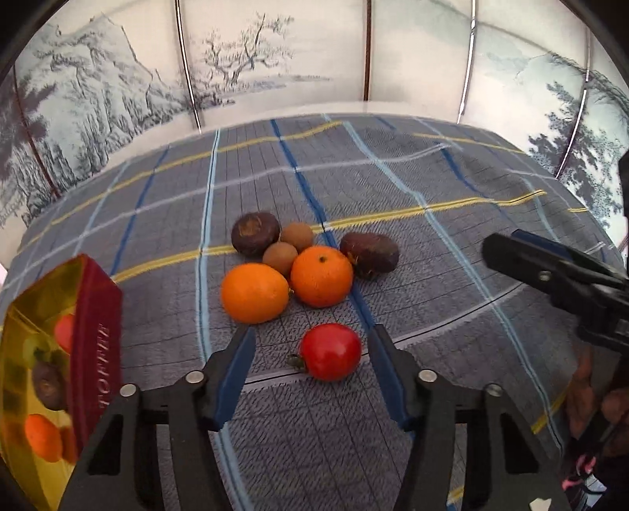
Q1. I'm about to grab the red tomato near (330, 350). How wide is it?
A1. 3.1 cm.

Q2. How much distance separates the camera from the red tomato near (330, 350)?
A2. 11.2 cm.

